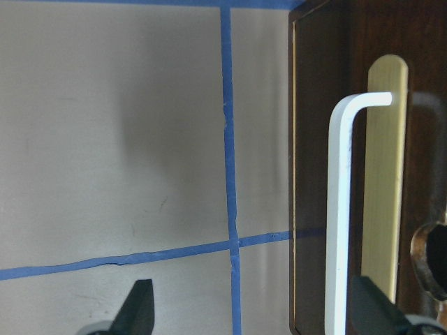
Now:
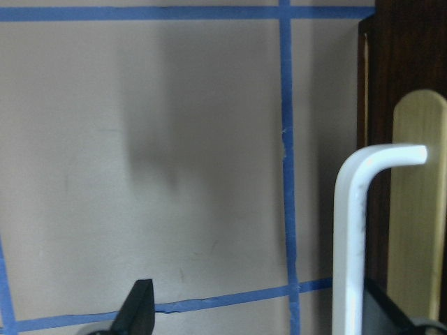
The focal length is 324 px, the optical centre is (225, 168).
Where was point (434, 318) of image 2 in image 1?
moved
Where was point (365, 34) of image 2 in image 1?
[293, 22]
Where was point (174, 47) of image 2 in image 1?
[126, 25]
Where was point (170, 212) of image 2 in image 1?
[122, 173]
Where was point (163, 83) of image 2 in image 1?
[116, 57]
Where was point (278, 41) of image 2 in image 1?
[218, 26]
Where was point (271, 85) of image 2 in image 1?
[213, 64]
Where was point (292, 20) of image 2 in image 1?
[231, 9]
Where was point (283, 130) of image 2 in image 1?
[224, 103]
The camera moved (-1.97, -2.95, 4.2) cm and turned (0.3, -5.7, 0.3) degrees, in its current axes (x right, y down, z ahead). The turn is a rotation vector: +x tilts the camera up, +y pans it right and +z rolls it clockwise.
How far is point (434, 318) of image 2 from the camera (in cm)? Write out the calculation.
Match in image 1: it moved, so can't triangulate
Depth by eye ~ 16.1 cm
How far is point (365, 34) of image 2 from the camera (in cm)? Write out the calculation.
Match in image 1: (293, 22)
Lens distortion: small
Without the rotation = (293, 22) rotated by (-0.3, 5.7, -0.3) degrees = (326, 20)
Parallax in x = 326 - 365 = -39 px
Pixels from centre = 326 - 225 = 101 px
Depth = (focal length * move right - pixels from centre * move ahead) / parallax = (324 * (-1.97) - 101 * 4.2) / (-39) = (-638.28 - 424.2) / (-39) = -1062.48 / (-39) = 27.2 cm
